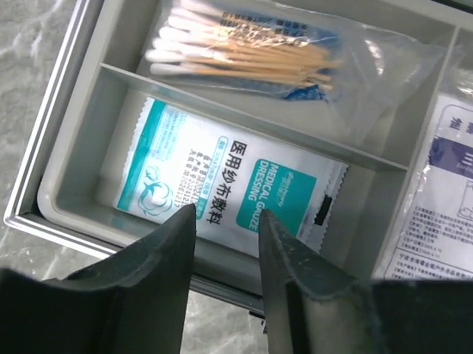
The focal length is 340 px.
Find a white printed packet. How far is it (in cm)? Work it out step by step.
Pixel: (187, 159)
Edge pixels: (210, 239), (246, 131)
Size in pixels = √((246 - 210)² + (239 - 131)²) = 114 px
Real size ≈ 5.6 cm
Depth = focal length · real size / size in pixels = 340 · 5.6 / 114 = 16.7 cm
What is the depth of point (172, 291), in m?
0.100
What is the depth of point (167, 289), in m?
0.094
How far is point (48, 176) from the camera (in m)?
0.139
